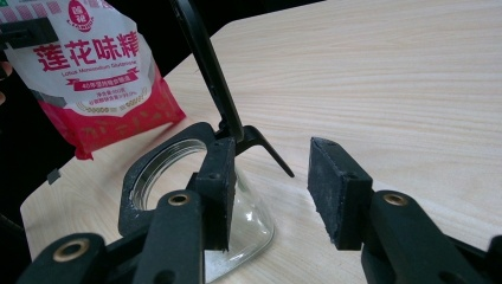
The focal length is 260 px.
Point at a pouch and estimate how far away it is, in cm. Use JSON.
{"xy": [89, 71], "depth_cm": 28.6}
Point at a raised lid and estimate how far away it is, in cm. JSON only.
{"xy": [206, 65], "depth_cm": 10.5}
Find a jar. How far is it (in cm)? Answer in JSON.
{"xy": [237, 231], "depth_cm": 20.7}
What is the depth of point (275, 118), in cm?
29.3
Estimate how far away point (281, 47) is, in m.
0.422
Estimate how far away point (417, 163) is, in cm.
18.3
